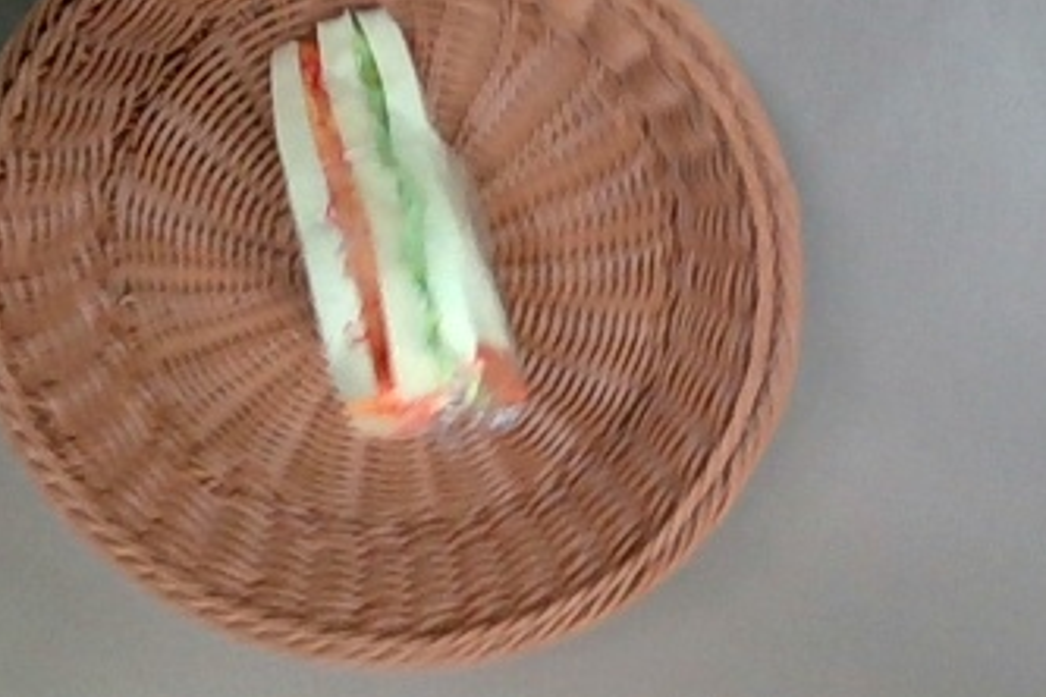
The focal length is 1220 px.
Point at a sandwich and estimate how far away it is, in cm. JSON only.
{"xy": [387, 237], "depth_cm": 37.1}
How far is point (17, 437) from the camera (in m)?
0.44
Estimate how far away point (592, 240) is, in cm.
44.6
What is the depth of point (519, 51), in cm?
43.0
